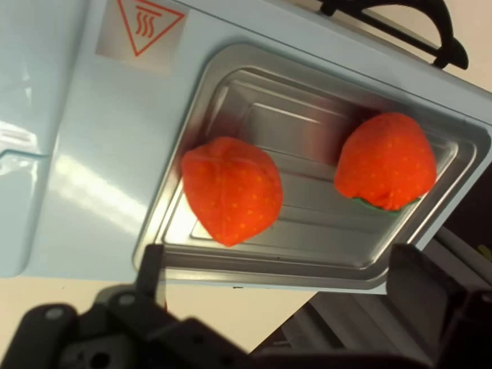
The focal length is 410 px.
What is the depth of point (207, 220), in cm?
21.1
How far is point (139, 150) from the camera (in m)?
0.211
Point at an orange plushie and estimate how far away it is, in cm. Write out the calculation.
Position in the image: (231, 179)
Opposite edges: (210, 142), (256, 234)
Size in the image = sqrt((256 - 210)^2 + (234 - 142)^2) = 103 px
Actual size ≈ 5.2 cm
Distance from the camera = focal length * actual size / size in the image = 410 * 5.2 / 103 = 20.7 cm
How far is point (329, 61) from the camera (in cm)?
21.8
